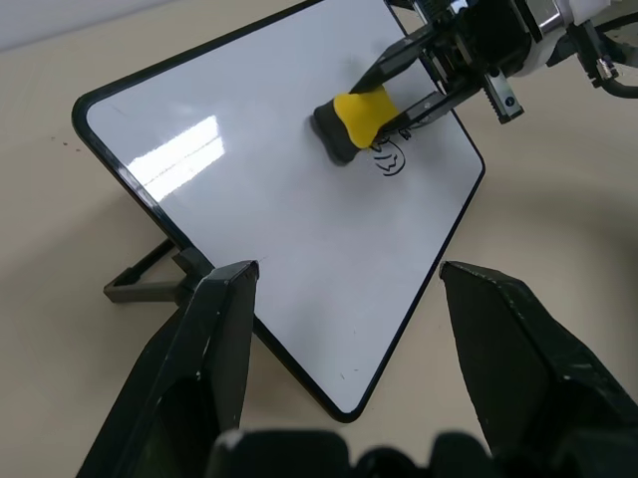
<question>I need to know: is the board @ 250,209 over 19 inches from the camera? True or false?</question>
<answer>False</answer>
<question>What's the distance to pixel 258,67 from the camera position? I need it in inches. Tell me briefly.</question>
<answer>Estimated at 8.6 inches.</answer>
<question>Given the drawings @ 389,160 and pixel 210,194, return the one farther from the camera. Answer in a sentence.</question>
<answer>The drawings @ 389,160 are further.</answer>
